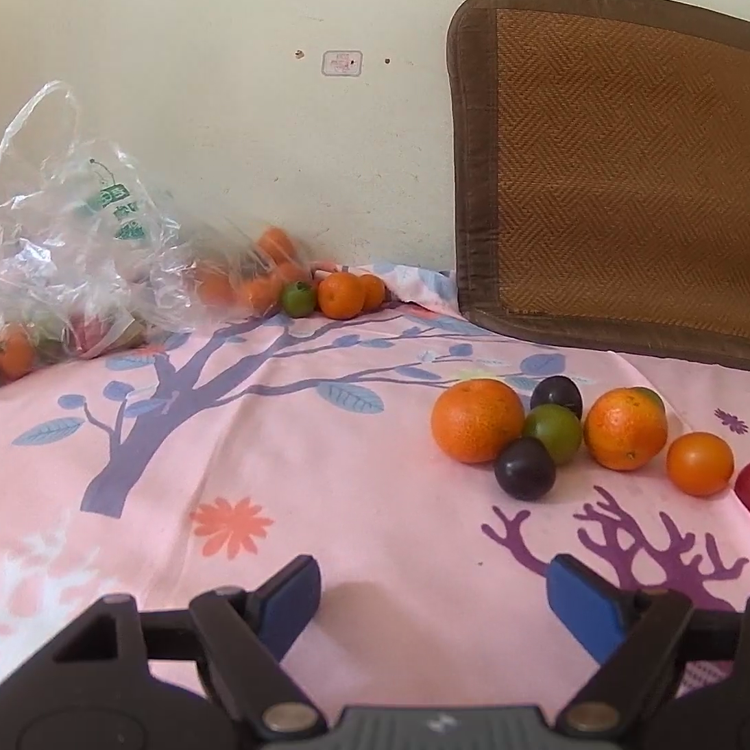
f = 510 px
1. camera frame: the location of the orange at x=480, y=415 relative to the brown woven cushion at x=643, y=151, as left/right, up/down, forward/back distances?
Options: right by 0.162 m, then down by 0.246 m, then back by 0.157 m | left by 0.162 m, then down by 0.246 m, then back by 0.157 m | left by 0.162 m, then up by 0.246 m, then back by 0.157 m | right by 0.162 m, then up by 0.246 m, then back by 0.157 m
left by 0.162 m, then down by 0.246 m, then back by 0.157 m
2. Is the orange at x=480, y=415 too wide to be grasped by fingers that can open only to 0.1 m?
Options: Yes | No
No
